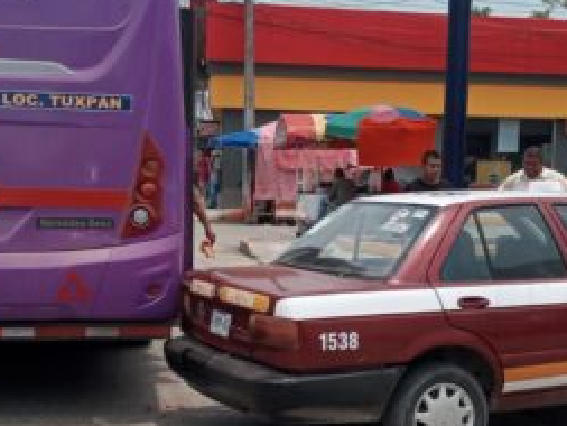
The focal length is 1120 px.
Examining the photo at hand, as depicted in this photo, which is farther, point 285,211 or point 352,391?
point 285,211

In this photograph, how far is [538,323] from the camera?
6225mm

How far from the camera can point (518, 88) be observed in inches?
1335

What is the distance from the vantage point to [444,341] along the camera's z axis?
19.3 ft

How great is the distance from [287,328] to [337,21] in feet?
90.9

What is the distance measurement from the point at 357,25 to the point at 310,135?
303 inches

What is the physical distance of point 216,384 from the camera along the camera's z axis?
20.0ft

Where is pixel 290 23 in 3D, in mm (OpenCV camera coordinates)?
(192, -5422, 32350)

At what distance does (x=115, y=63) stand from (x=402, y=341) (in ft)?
8.07

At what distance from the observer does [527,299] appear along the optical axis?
245 inches

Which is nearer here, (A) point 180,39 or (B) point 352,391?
(B) point 352,391

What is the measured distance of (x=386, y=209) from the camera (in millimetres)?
6750

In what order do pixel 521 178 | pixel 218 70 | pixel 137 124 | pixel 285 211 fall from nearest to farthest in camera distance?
pixel 137 124 → pixel 521 178 → pixel 285 211 → pixel 218 70

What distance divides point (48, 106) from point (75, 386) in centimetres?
236

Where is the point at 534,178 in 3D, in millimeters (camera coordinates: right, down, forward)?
(2260, -310, 10101)

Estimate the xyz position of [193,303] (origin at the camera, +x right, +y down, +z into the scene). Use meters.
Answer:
(-0.54, 0.55, 6.76)

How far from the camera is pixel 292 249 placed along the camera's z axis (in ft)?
23.0

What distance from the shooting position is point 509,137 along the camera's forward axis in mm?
34341

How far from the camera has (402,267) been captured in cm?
602

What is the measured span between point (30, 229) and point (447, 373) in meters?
2.60

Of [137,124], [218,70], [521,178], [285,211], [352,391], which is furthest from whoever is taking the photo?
[218,70]

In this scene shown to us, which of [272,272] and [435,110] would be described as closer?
[272,272]

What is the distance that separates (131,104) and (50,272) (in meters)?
1.12
